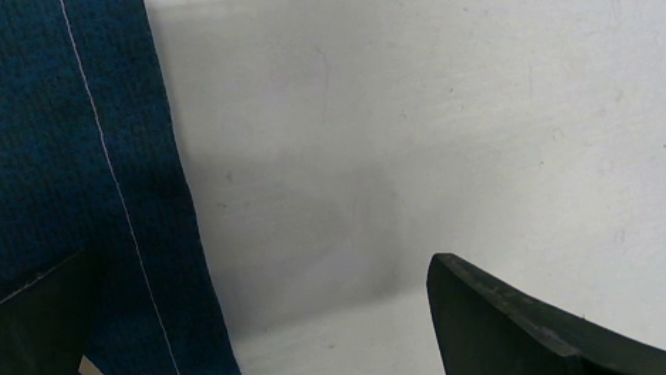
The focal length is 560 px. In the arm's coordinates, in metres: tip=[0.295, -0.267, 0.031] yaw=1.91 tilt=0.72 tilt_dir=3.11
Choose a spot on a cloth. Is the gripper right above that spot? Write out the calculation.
Cloth: pixel (3, 128)
Where the gripper would land: (252, 251)
Offset right in the image ≈ -0.062 m
Offset up in the image ≈ 0.037 m
Image right, in the arm's axes = (cos(yaw), sin(yaw)) = (cos(1.91), sin(1.91)) = (-0.333, 0.943)
Image up, in the arm's axes = (-sin(yaw), cos(yaw)) = (-0.943, -0.333)
Move = offset right × image right + offset up × image up = -0.062 × (-0.333, 0.943) + 0.037 × (-0.943, -0.333) = (-0.014, -0.071) m
Target = tip + move = (0.295, -0.267) + (-0.014, -0.071) = (0.281, -0.338) m
Distance to move = √((-0.014)² + (-0.071)²) = 0.072 m
Lined up (within 0.02 m)? 0.072 ≥ 0.02, so no
